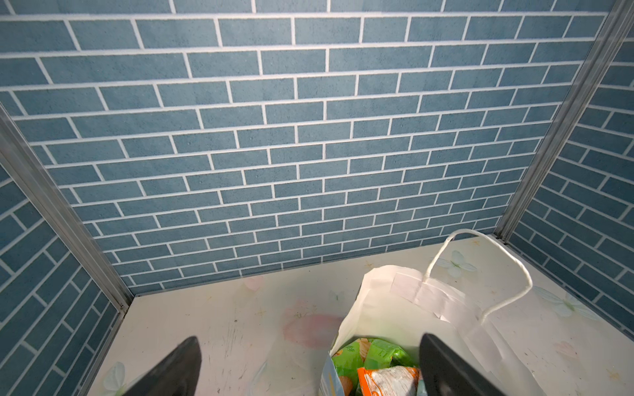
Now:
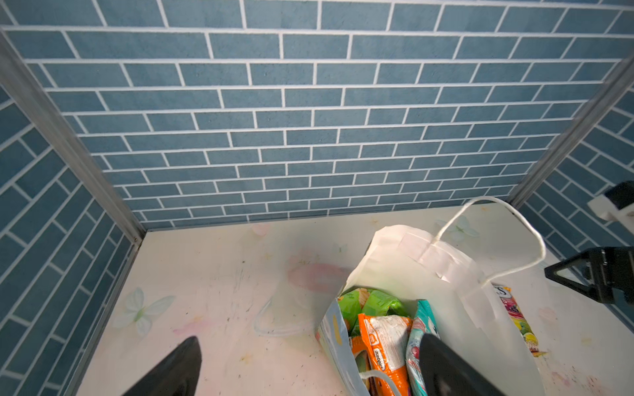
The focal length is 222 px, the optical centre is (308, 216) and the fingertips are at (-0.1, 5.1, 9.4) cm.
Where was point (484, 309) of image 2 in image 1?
[489, 348]
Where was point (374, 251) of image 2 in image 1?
[368, 296]
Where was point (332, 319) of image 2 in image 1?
[328, 378]
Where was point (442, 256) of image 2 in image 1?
[436, 294]
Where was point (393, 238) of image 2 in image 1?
[384, 279]
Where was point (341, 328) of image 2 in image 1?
[337, 387]
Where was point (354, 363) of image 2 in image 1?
out of view
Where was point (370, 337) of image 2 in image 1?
[374, 394]
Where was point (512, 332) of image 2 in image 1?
[523, 373]
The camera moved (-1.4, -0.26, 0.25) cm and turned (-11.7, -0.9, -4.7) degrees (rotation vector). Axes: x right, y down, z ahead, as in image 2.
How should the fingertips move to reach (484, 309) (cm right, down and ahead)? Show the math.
In image 1: (489, 348)
Lens distortion: small, but non-square pixels can throw off triangulation
Estimated depth ≈ 25.0 cm
Right of the camera ≈ 19.9 cm
Down from the camera ≈ 9.7 cm
From the fingertips = (right, down, depth) - fingertips = (19.9, 9.7, 25.0) - (-0.1, 5.1, 9.4) = (20.0, 4.6, 15.6) cm
Would closing now pinch that exact spot? no
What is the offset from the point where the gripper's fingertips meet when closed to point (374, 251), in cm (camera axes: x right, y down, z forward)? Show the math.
In image 1: (368, 296)
Lens distortion: small
With the camera's turn undone = (368, 296) rotated by (11.7, 0.9, 4.7) degrees = (364, 252)
Parallax in x = 364 - 374 = -10 px
Pixels from centre = 364 - 308 = 56 px
Depth = (focal length × move right - pixels from centre × move ahead) / parallax = (222 × (-1.4) - 56 × 0.25) / (-10) = (-310.8 - 14) / (-10) = -324.8 / (-10) = 32.5 cm
Right of the camera ≈ 9.7 cm
Down from the camera ≈ 4.9 cm
From the fingertips = (right, down, depth) - fingertips = (9.7, 4.9, 32.5) - (-0.1, 5.1, 9.4) = (9.8, -0.2, 23.1) cm
Would closing now pinch that exact spot? no
